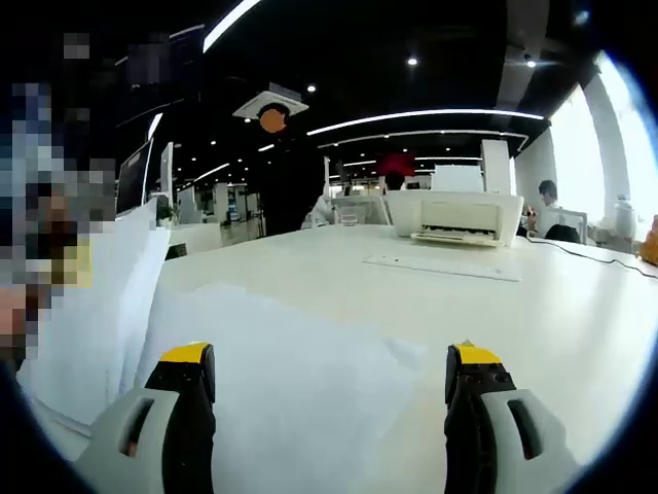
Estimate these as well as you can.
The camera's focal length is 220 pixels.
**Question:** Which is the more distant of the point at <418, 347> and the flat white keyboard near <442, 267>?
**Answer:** The flat white keyboard near <442, 267>.

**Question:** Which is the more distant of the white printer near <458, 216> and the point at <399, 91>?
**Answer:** The point at <399, 91>.

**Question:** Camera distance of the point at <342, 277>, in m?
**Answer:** 0.332 m.

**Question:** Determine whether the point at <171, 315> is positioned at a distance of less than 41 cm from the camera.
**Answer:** Yes.

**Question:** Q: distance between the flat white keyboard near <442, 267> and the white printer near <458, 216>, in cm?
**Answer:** 31.1 cm.

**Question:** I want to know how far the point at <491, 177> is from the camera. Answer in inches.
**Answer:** 152.2 in.

